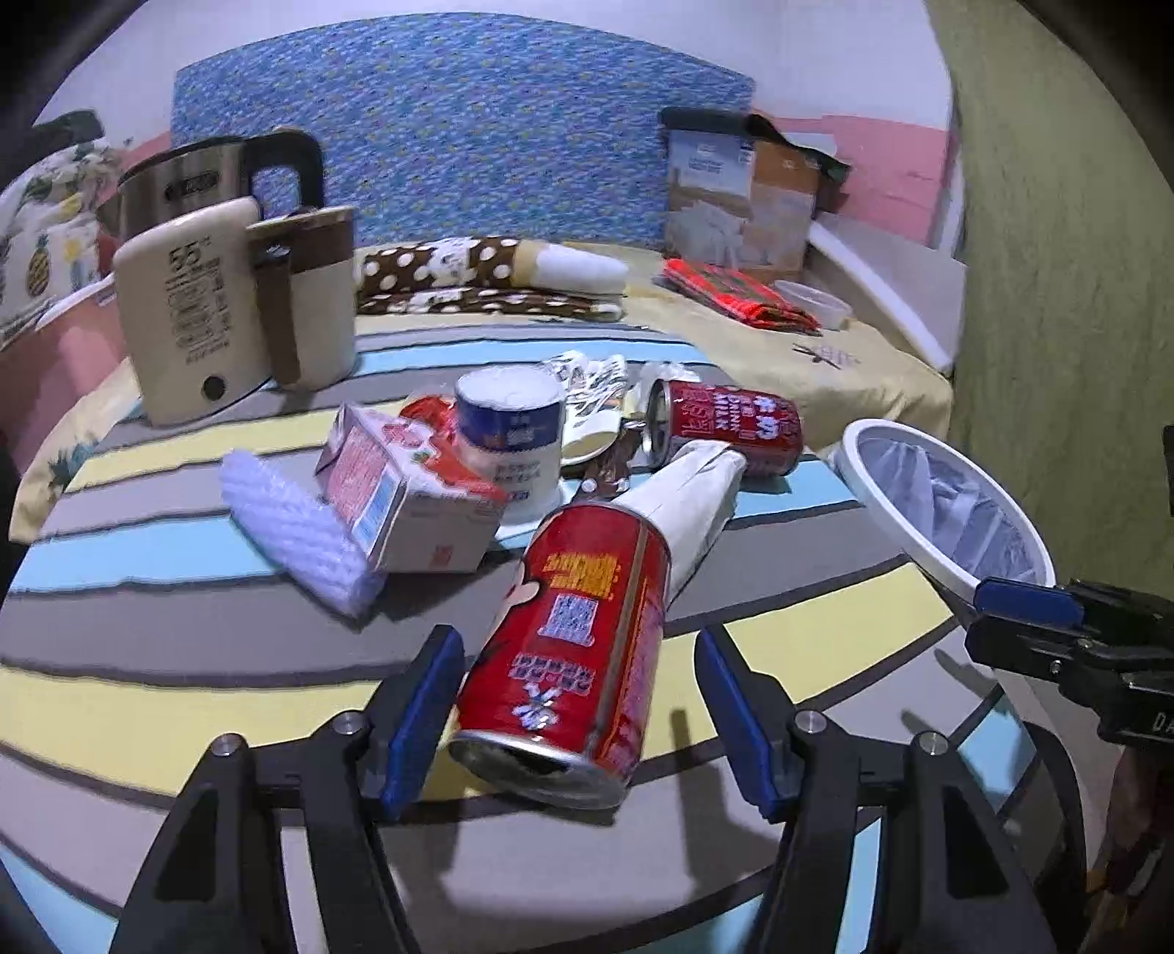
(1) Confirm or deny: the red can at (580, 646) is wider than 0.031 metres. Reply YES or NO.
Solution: YES
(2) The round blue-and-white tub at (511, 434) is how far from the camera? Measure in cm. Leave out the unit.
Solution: 17.7
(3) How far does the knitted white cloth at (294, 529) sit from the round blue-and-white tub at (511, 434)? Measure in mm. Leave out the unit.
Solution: 96
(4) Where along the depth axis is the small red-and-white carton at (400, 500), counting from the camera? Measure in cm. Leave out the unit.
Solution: 13.4
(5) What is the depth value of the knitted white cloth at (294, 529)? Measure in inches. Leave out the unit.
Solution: 5.9
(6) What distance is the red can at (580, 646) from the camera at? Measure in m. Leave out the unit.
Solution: 0.107
